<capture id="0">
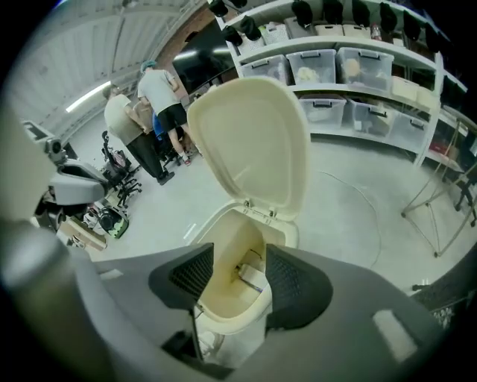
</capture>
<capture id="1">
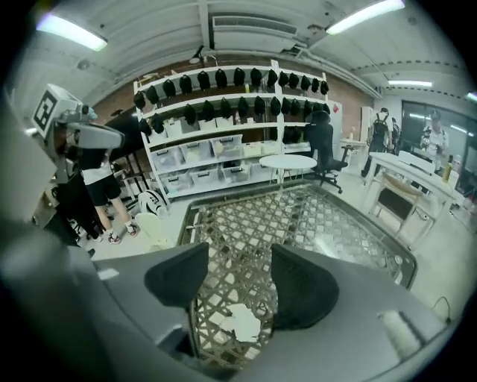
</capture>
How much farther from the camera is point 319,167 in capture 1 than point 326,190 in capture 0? 775 millimetres.
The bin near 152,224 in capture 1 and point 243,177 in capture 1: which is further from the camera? Point 243,177 in capture 1.
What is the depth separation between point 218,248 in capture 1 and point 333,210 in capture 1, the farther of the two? 54 millimetres.
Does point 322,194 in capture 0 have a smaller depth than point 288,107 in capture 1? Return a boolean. True
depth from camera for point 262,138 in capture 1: 2131 millimetres.
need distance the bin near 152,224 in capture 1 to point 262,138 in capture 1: 2235 millimetres.
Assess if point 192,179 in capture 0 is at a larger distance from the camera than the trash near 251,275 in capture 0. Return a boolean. True
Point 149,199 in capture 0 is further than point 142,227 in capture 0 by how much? 380 millimetres.
